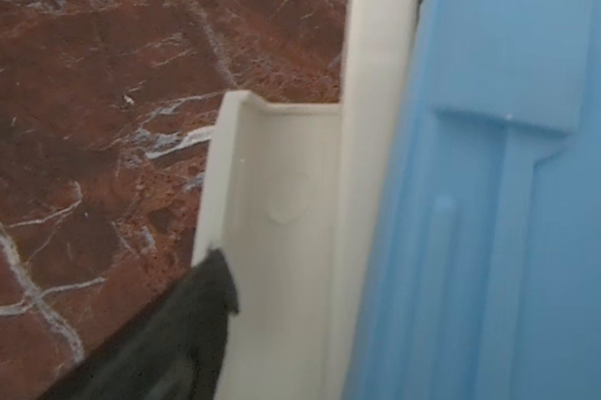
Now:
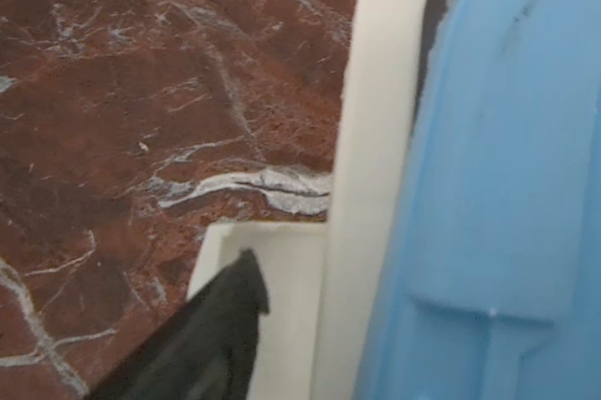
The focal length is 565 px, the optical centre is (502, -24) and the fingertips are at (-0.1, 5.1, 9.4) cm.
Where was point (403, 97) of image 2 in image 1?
out of view
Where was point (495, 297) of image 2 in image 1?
[510, 105]
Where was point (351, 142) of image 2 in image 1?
[363, 0]
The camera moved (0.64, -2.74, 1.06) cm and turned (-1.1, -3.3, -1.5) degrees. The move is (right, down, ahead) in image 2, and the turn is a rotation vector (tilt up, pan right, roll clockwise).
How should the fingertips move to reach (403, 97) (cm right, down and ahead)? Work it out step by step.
Same point in image 1: out of view, so can't triangulate
Depth by eye ≈ 10.7 cm
Right of the camera = (x - centre x) * depth / focal length = (403 - 502) * 10.7 / 565 = -1.9 cm
Down from the camera = (y - centre y) * depth / focal length = (97 - (-24)) * 10.7 / 565 = 2.3 cm
Offset = (right, down, depth) - fingertips = (-1.9, 2.3, 10.7) - (-0.1, 5.1, 9.4) = (-1.8, -2.8, 1.3) cm
Would closing now pinch that exact spot? no
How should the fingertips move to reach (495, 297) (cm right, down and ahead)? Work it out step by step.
Same point in image 1: (510, 105)
Lens distortion: small
With the camera's turn undone = (510, 105) rotated by (1.1, 3.3, 1.5) degrees = (539, 95)
Disparity in y = 95 - 297 = -202 px
Pixels from centre = 95 - (-24) = 119 px
Depth = (focal length * move down - pixels from centre * move ahead) / disparity = (565 * (-2.74) - 119 * 1.06) / (-202) = (-1548.1 - 126.14) / (-202) = -1674.24 / (-202) = 8.3 cm
Right of the camera ≈ -0.1 cm
Down from the camera ≈ 4.4 cm
Offset = (right, down, depth) - fingertips = (-0.1, 4.4, 8.3) - (-0.1, 5.1, 9.4) = (0.0, -0.7, -1.1) cm
Would closing now pinch that exact spot? maybe
